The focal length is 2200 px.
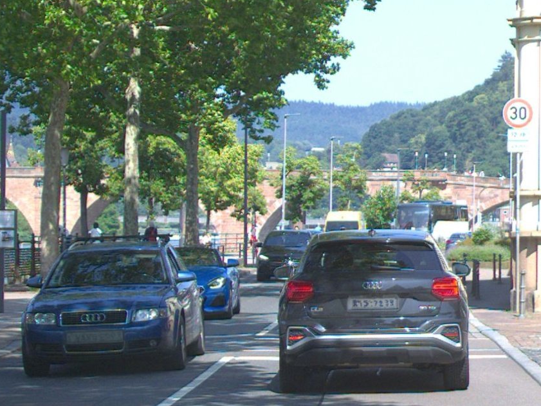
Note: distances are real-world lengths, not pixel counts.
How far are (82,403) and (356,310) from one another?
266 cm

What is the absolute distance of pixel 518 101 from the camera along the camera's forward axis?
4247 centimetres

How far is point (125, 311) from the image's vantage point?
2413cm

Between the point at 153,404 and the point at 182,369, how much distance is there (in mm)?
4728

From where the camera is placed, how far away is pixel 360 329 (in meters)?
19.5

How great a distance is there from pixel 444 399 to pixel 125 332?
5.44 metres

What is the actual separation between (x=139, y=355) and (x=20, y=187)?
14413mm

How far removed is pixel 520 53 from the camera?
4238 cm

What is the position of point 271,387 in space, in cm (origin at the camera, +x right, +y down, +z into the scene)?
(1, 175, 2112)

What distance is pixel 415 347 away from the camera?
19510 mm

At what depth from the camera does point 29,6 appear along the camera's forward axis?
4694cm

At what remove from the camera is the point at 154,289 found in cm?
2446

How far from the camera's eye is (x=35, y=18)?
46.2 meters

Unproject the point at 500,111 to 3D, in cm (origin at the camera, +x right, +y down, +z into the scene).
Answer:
(446, -177, 4267)

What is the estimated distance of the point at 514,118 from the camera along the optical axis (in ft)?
140

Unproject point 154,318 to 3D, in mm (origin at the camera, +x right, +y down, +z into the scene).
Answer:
(-1257, 1244, 24067)
